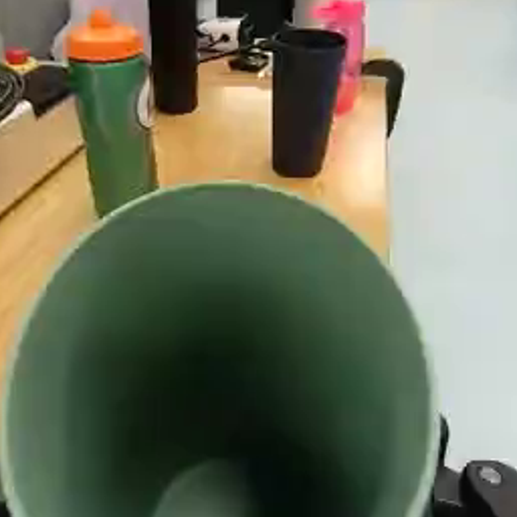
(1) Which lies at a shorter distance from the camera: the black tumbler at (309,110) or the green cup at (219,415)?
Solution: Looking at the black tumbler at (309,110) and the green cup at (219,415), what sits nearer the lens is the green cup.
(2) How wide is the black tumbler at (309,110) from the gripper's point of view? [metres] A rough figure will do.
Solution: The black tumbler at (309,110) is roughly 0.08 metres across.
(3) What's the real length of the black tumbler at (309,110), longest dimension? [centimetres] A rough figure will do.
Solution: At its longest, the black tumbler at (309,110) measures roughly 18 centimetres.
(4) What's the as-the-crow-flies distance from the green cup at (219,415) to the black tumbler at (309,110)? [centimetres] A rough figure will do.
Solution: Measured point to point, the green cup at (219,415) and the black tumbler at (309,110) are 46 centimetres apart.
